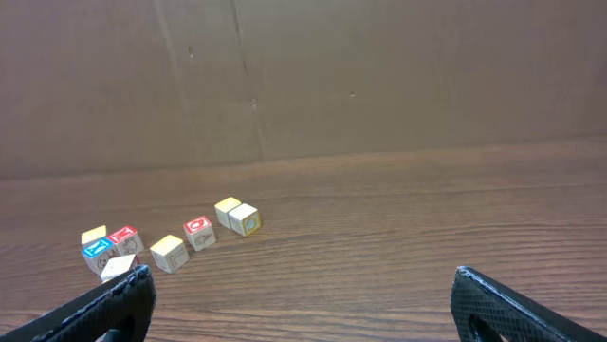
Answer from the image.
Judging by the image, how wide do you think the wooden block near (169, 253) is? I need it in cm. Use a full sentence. Width-wise, the wooden block near (169, 253) comes in at 4.0 centimetres.
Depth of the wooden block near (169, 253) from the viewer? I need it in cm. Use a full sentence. The distance between the lens and the wooden block near (169, 253) is 36.7 centimetres.
